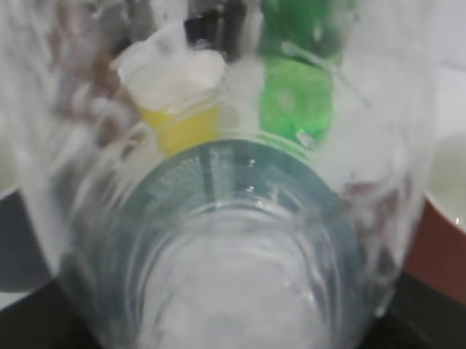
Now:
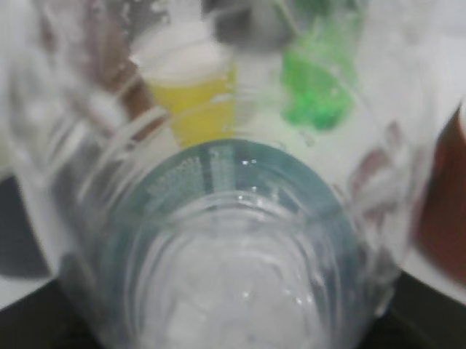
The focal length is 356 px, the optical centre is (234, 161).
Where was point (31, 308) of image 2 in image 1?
on the gripper
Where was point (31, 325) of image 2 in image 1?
on the gripper
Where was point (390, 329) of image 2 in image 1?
on the gripper
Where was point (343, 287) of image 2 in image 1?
on the gripper
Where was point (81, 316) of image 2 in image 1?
on the gripper
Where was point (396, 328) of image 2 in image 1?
on the gripper
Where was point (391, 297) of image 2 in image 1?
on the gripper
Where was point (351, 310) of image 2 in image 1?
on the gripper
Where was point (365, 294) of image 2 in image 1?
on the gripper
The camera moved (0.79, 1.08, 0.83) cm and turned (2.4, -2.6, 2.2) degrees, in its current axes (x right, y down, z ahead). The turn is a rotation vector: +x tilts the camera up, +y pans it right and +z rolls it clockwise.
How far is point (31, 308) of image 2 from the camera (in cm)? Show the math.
Same point in image 1: it moves with the camera, so can't triangulate
Depth by eye ≈ 6.8 cm
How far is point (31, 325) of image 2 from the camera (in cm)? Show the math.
Same point in image 1: it moves with the camera, so can't triangulate
Depth by eye ≈ 6.2 cm
